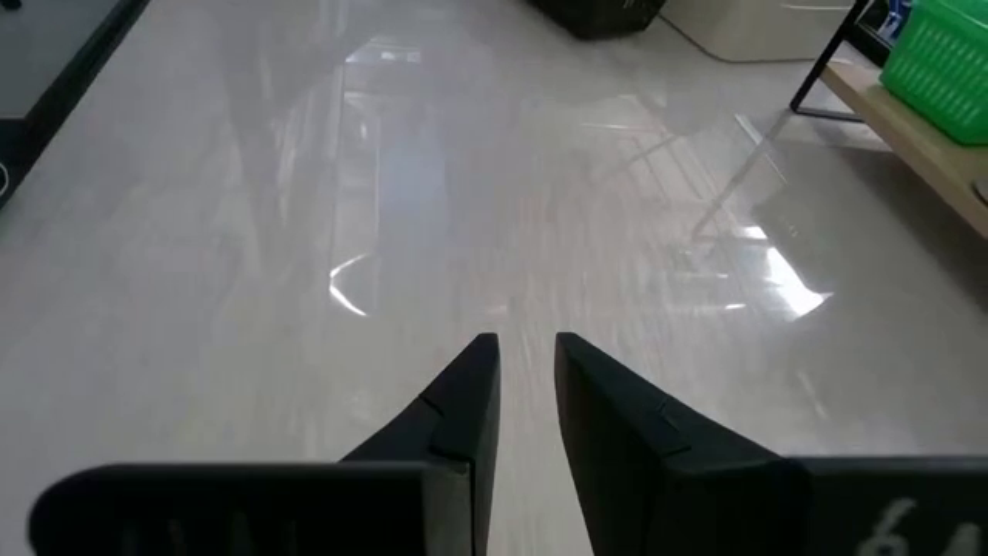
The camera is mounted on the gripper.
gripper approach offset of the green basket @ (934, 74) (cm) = 30.8
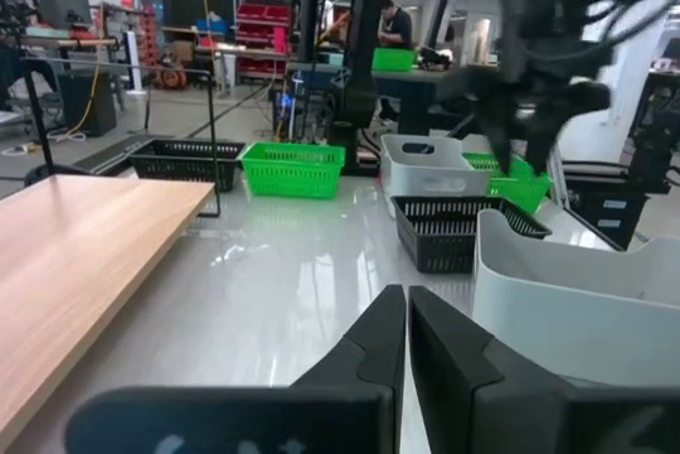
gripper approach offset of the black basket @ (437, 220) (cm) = 40.1
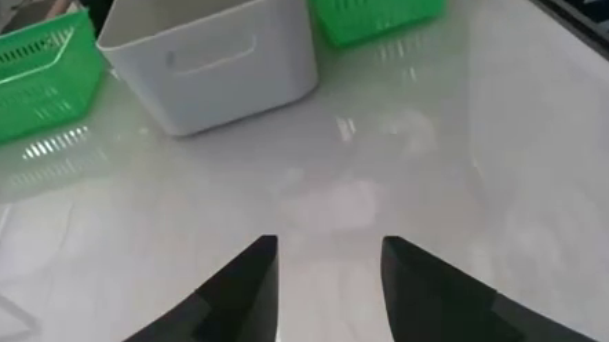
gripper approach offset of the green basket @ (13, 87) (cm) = 26.2
